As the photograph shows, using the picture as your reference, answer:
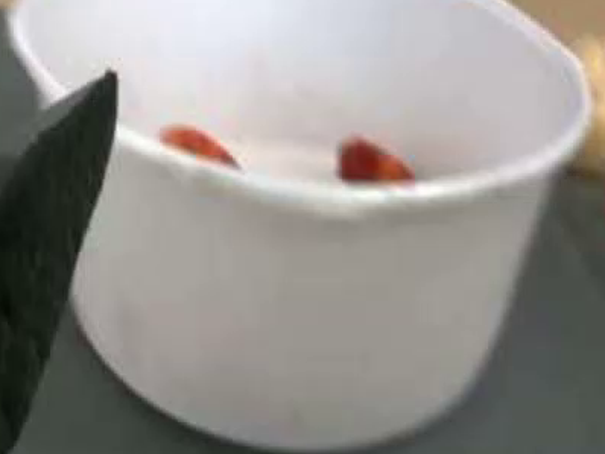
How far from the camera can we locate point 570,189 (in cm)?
45.2

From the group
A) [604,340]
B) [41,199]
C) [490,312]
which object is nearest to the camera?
[41,199]

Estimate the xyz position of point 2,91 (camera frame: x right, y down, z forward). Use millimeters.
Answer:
(-180, -62, 448)

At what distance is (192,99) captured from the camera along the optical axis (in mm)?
396

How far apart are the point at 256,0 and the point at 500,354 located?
0.191 m

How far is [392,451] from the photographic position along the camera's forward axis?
286 mm

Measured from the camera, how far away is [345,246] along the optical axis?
230mm

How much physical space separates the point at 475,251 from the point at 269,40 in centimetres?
19.3

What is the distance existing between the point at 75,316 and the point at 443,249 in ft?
0.533

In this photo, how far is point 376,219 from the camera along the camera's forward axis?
0.224 m

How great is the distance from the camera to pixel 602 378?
0.326m

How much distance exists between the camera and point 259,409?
26.8 centimetres

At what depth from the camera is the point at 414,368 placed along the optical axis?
0.887 feet

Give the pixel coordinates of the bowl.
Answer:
[297, 179]

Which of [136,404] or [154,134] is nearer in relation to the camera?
[136,404]

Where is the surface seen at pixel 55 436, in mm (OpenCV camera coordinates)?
(-88, 56, 276)

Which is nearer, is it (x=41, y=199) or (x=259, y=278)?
(x=41, y=199)

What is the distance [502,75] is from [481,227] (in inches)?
4.57
